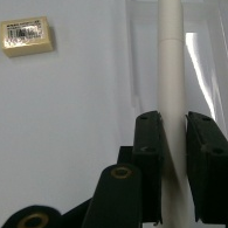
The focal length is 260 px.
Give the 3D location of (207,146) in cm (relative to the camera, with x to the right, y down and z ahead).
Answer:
(2.7, 1.0, 7.1)

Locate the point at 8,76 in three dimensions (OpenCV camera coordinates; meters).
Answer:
(-0.074, -0.027, 0.191)

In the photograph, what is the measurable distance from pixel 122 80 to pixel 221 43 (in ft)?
0.288

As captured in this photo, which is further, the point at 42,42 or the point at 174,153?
the point at 42,42

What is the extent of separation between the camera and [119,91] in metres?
0.187

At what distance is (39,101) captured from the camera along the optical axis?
186 mm

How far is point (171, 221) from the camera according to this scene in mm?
86

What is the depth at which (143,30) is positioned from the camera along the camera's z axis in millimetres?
202

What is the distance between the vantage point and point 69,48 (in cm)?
19.7

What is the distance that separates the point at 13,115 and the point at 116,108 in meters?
0.070

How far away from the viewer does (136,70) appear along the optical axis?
192 mm

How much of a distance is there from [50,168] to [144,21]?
0.133 m

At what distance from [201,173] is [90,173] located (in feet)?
0.358

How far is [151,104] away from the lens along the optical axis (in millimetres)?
184

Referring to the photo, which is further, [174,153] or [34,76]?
[34,76]

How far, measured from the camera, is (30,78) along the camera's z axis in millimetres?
191

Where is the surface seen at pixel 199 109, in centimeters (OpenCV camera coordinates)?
(6.3, -0.3, 18.2)

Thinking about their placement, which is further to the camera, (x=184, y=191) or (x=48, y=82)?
(x=48, y=82)

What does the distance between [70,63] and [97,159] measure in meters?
0.074

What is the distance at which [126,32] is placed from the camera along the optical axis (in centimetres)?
20.1

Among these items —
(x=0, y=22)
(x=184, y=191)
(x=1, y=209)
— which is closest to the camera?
(x=184, y=191)

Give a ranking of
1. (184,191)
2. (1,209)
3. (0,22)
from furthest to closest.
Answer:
1. (0,22)
2. (1,209)
3. (184,191)

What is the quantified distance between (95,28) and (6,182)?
4.99 inches
